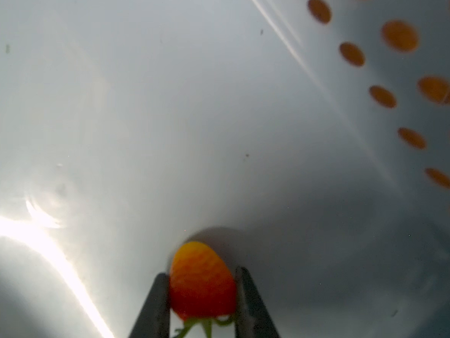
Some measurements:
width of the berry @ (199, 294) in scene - 22 mm
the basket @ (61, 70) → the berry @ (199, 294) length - 85 mm
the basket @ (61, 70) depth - 89 mm
